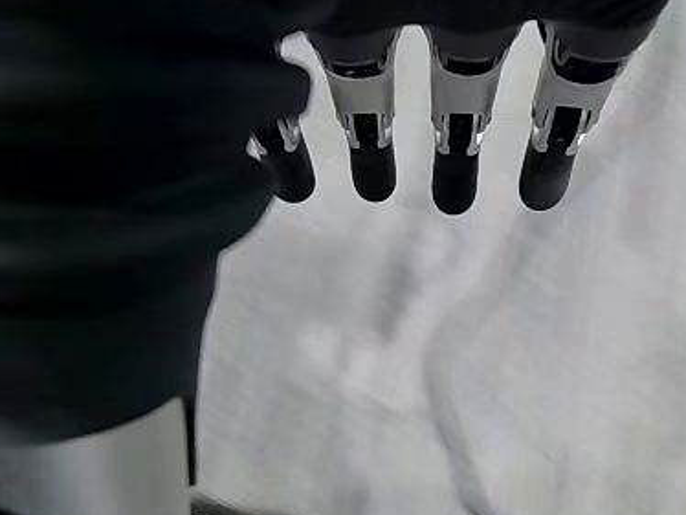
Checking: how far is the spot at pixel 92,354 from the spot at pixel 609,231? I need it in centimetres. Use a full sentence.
The direct distance between the spot at pixel 92,354 and the spot at pixel 609,231 works out to 69.4 centimetres.

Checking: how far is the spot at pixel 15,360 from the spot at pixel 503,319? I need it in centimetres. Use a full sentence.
The direct distance between the spot at pixel 15,360 and the spot at pixel 503,319 works out to 60.4 centimetres.

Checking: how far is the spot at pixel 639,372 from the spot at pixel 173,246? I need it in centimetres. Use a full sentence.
The direct distance between the spot at pixel 639,372 and the spot at pixel 173,246 works out to 65.3 centimetres.

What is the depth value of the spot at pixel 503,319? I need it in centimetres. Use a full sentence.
The spot at pixel 503,319 sits 63.0 centimetres from the camera.

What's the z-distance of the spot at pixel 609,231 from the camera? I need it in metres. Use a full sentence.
The spot at pixel 609,231 lies at roughly 0.670 metres from the camera.

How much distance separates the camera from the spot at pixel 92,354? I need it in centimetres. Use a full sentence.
From the viewpoint of this photo, the spot at pixel 92,354 is 7.0 centimetres away.

